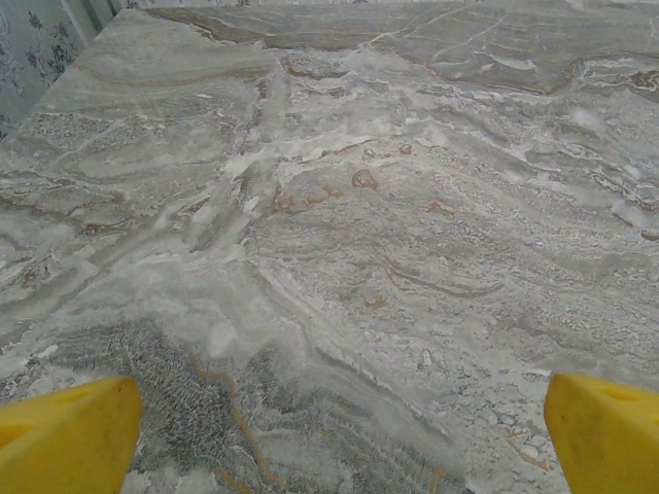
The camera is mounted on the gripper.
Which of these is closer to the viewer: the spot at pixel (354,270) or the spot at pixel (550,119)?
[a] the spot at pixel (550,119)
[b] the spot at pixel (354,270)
[b] the spot at pixel (354,270)
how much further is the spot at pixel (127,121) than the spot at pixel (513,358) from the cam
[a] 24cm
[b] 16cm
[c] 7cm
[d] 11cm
[d] 11cm
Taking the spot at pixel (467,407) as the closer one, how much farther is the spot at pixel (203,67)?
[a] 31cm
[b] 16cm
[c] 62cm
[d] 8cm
[b] 16cm
